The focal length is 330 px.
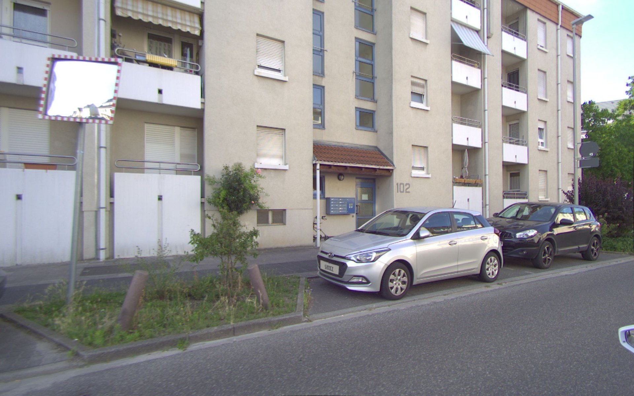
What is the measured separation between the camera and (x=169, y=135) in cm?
999

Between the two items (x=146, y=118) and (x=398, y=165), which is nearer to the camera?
(x=146, y=118)

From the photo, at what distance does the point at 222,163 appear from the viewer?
31.1 feet

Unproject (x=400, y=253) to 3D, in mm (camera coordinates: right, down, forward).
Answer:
(1331, 837, 5324)

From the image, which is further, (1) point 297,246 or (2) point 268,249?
(1) point 297,246

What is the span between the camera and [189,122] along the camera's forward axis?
33.4 ft

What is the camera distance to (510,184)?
18748 millimetres

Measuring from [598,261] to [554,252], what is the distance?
3.78 ft

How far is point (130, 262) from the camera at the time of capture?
7837 millimetres

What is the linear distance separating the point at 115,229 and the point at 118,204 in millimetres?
593

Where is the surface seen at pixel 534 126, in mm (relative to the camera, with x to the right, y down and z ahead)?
(12545, -4141, 18927)

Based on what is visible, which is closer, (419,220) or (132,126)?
(419,220)

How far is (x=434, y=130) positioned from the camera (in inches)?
556

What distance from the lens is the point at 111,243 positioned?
26.7 ft

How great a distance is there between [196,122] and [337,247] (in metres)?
7.08

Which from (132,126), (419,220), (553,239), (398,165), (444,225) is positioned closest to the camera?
(419,220)

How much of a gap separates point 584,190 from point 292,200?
37.0 feet

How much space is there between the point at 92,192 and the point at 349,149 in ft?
27.2

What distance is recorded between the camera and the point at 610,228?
459 inches

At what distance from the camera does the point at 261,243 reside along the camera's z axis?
33.0 feet

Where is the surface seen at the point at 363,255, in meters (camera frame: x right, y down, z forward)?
(0.73, 0.88, 5.41)

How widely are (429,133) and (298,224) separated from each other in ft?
23.8

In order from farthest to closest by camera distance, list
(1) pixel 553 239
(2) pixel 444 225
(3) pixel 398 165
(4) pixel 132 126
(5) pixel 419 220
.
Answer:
(3) pixel 398 165, (4) pixel 132 126, (1) pixel 553 239, (2) pixel 444 225, (5) pixel 419 220
